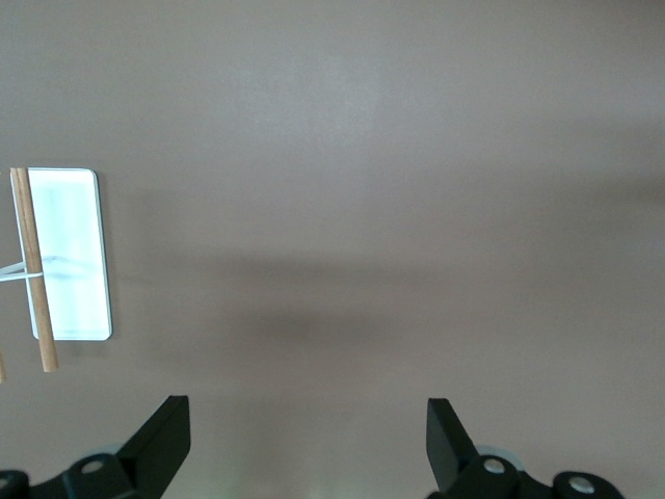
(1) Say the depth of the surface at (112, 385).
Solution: Its depth is about 0.601 metres.
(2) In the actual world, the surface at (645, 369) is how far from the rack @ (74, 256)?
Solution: ~0.859 metres
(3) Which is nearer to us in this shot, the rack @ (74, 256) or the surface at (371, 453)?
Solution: The rack @ (74, 256) is the nearer one.
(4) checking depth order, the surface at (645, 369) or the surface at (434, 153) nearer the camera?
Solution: That would be the surface at (434, 153).
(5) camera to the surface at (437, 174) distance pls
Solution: About 0.536 metres.
